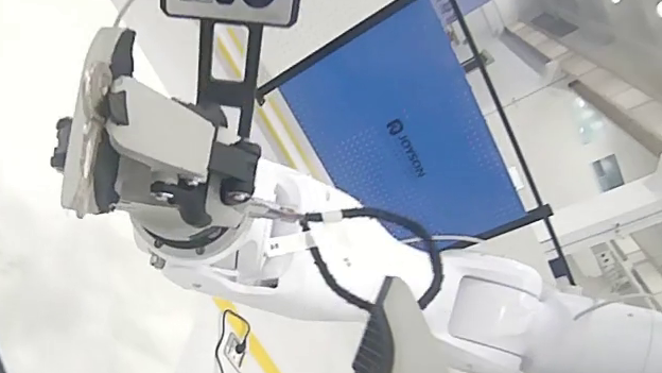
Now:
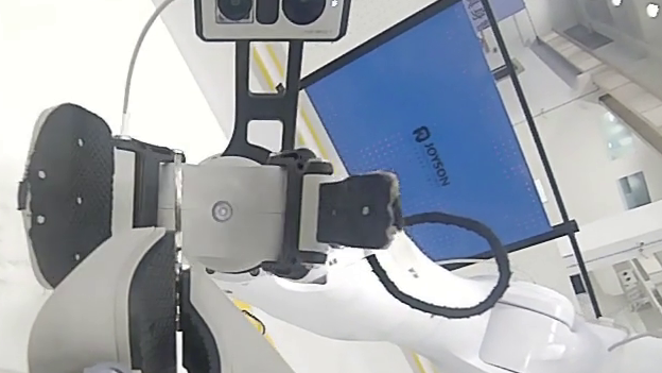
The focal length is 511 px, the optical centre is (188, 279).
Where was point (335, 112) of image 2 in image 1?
[309, 108]
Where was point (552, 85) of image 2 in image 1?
[521, 74]
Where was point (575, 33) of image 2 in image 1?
[542, 22]
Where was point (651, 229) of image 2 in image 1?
[626, 210]
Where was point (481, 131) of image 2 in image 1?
[453, 121]
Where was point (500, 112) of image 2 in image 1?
[470, 102]
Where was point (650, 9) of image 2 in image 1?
out of view
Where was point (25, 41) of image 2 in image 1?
out of view
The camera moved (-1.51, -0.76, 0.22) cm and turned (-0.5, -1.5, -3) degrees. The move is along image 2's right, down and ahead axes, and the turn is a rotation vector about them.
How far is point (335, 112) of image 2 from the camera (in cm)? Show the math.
Match in image 1: (309, 108)
Lens distortion: small
Corrected for the turn = (309, 108) rotated by (0.5, 1.5, 3) degrees = (333, 109)
Parallax in y = 109 − 112 = -3 px, too small to triangulate
Depth ≈ 292.1 cm
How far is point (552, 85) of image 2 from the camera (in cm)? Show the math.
Match in image 1: (521, 74)
Lens distortion: too large to triangulate
Depth ≈ 649.4 cm
